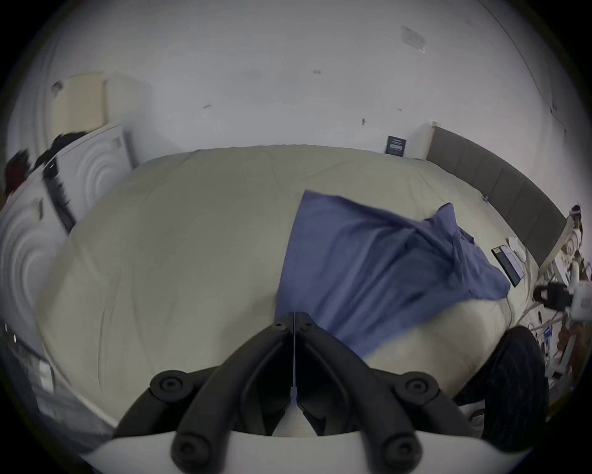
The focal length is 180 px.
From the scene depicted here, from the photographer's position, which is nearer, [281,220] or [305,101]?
[281,220]

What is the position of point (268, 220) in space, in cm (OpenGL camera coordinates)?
(-6.2, 3.8, -37.9)

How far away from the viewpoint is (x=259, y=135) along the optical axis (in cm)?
88.2

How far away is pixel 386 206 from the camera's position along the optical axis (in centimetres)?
44.6

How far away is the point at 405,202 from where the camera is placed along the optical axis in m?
0.475

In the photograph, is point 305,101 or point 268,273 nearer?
point 268,273

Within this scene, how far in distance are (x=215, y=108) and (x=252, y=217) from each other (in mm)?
811

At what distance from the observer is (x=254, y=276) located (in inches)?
10.86

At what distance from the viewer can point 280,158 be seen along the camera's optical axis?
688mm

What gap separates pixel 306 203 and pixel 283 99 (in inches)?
29.94

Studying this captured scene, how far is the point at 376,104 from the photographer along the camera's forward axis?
2.680ft

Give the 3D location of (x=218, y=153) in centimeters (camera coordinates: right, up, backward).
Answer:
(-39.3, 42.5, -76.9)

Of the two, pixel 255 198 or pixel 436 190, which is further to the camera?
pixel 436 190

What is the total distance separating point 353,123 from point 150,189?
1134 mm

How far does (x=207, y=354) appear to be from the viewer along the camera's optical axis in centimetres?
18.1

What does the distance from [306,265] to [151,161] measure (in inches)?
47.53

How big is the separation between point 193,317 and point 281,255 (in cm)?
18.1

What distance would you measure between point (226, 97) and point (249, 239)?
879mm

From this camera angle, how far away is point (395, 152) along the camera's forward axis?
3.491 feet

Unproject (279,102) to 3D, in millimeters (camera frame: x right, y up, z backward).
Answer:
(-93, 734, -770)

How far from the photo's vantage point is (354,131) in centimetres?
94.0

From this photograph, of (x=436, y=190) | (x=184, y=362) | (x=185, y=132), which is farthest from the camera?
(x=185, y=132)

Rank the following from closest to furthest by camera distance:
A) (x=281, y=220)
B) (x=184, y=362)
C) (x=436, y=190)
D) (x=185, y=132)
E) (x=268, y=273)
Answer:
(x=184, y=362), (x=268, y=273), (x=281, y=220), (x=436, y=190), (x=185, y=132)
